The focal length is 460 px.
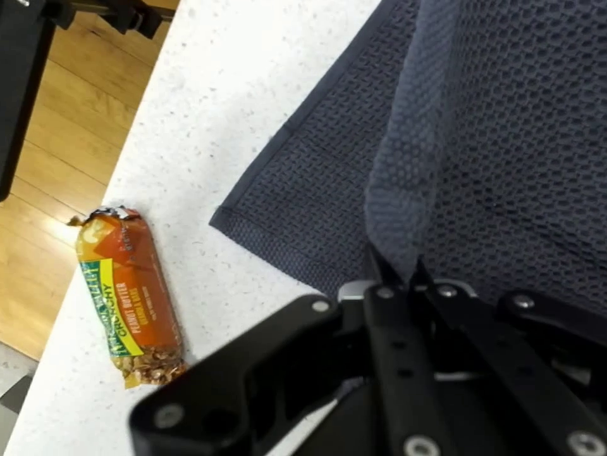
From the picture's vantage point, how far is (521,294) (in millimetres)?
122

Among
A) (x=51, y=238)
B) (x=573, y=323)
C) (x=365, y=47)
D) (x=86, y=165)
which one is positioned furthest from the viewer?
(x=51, y=238)

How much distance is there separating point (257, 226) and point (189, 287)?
2.64 inches

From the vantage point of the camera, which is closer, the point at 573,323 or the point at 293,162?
the point at 573,323

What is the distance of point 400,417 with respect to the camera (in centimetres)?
7.6

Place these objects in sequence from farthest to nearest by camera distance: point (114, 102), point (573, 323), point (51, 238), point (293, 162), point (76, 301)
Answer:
point (51, 238)
point (114, 102)
point (76, 301)
point (293, 162)
point (573, 323)

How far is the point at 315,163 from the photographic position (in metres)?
0.252

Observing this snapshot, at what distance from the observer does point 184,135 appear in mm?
263

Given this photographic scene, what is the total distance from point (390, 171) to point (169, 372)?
0.222 metres

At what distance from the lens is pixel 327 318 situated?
0.116m

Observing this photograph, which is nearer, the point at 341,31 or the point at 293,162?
the point at 341,31

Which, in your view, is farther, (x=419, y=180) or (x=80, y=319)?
(x=80, y=319)

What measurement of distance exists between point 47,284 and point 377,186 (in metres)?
1.505

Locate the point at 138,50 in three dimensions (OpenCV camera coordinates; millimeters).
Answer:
(-394, -424, 1101)

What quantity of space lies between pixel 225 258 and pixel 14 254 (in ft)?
4.524

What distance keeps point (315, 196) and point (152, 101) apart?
10.5cm

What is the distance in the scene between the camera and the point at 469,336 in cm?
10.0

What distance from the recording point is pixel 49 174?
1.270 meters

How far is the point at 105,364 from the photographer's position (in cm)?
33.6

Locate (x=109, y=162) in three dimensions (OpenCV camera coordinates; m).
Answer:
(-0.516, -0.174, 1.228)

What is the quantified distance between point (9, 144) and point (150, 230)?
176 millimetres

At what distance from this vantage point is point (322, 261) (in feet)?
0.894

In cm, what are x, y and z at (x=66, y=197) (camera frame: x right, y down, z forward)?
(-66.0, -8.4, 129.0)
